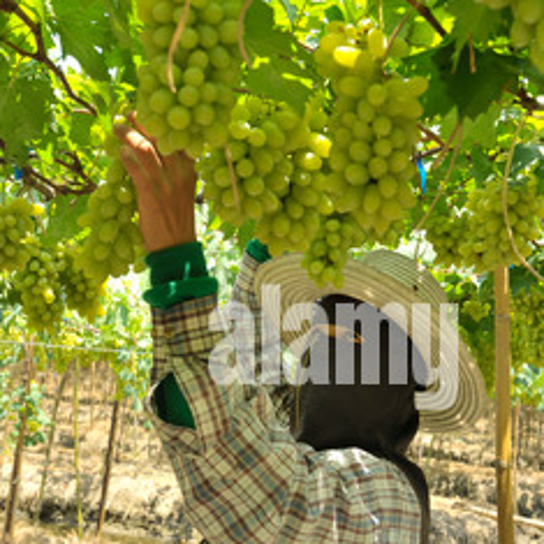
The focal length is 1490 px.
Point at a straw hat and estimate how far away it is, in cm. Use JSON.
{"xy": [397, 304], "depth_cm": 249.3}
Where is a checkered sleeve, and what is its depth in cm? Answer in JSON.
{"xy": [274, 482], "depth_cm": 210.1}
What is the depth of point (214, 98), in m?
1.51
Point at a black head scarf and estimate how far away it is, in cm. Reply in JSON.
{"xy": [348, 415], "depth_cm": 246.2}
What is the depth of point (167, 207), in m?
1.79
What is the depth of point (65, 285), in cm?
248.8
